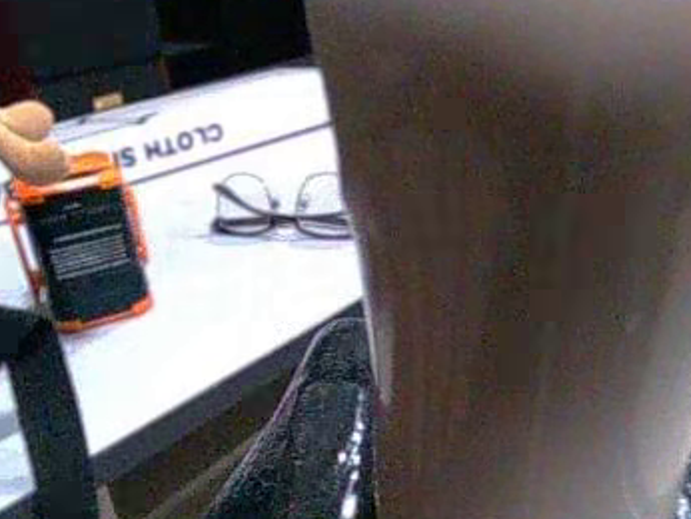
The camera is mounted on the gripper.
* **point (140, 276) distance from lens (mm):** 520
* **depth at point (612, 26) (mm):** 42
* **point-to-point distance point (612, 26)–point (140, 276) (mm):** 499
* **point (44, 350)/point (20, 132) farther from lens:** point (20, 132)
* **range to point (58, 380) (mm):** 341
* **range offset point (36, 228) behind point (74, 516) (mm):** 151
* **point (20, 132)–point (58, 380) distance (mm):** 144
